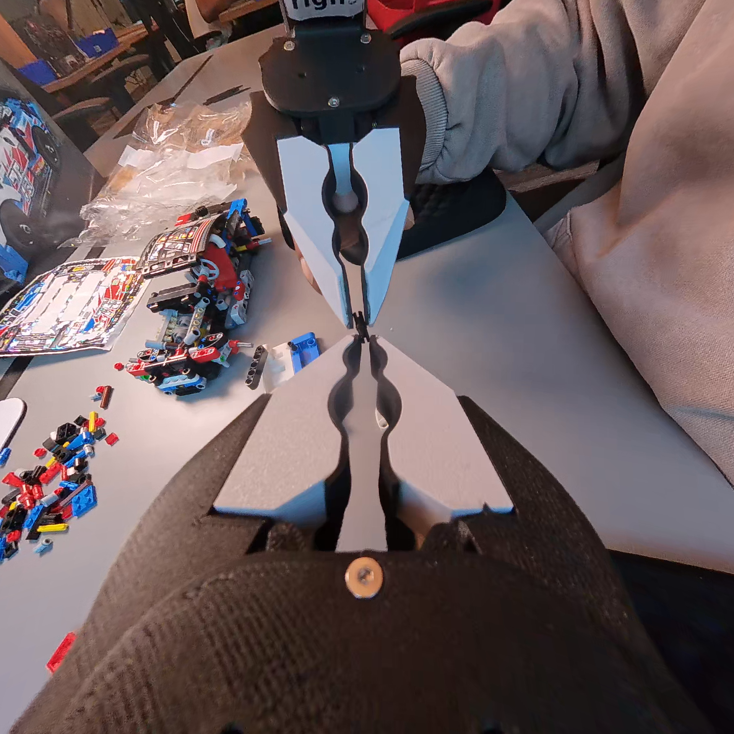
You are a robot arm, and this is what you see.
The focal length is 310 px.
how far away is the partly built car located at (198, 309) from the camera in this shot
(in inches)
It's 11.3 in away.
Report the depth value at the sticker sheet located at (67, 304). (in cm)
38.3 cm from the camera.
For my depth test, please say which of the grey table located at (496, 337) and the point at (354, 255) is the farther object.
Probably the point at (354, 255).
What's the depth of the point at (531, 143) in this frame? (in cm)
Its depth is about 29.8 cm.
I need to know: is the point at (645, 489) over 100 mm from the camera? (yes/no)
Yes
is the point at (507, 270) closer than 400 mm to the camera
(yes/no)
Yes
